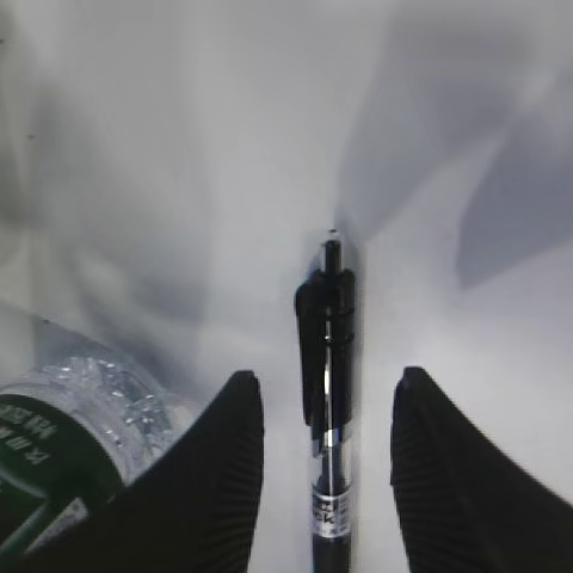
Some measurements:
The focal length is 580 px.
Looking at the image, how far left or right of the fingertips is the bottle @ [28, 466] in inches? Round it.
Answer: left: 3 inches
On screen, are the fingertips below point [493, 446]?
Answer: no
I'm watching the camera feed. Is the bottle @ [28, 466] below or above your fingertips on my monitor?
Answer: below
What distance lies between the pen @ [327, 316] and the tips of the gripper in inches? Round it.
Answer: 1 inch
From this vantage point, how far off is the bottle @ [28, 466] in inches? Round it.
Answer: 6 inches
